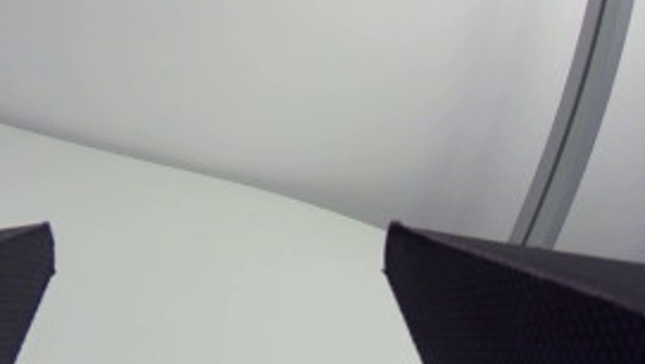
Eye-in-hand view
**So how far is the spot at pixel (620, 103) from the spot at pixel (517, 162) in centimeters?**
27 cm.

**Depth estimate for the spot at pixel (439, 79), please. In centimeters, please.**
87 cm.

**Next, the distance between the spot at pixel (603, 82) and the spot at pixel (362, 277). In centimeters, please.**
41 cm.

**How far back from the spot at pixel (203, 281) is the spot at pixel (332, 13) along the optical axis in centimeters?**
29 cm.

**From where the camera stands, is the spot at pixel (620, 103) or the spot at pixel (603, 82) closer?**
The spot at pixel (603, 82).

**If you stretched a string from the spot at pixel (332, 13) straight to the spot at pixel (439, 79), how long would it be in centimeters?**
22 cm.

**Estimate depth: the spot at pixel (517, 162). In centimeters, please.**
98 cm.

